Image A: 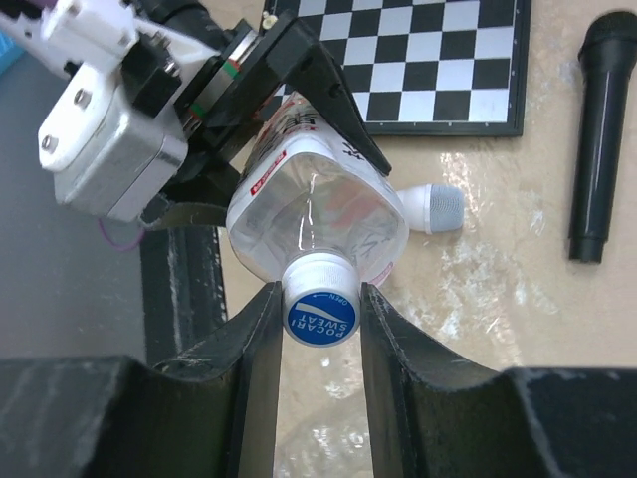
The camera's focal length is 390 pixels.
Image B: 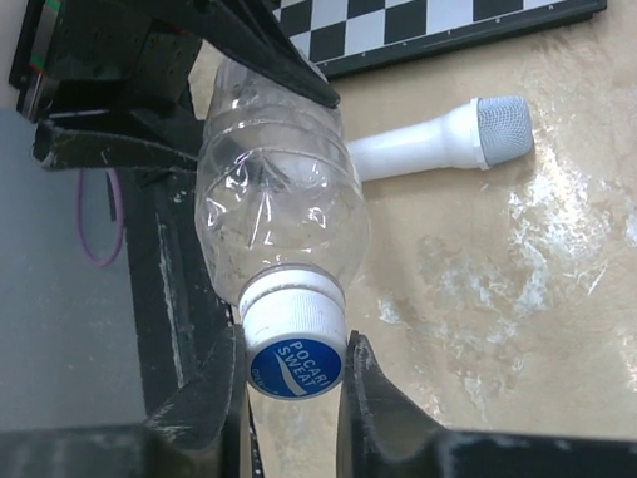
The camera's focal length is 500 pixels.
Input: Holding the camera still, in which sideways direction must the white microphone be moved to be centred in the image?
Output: left
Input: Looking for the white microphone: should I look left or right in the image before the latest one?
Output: right
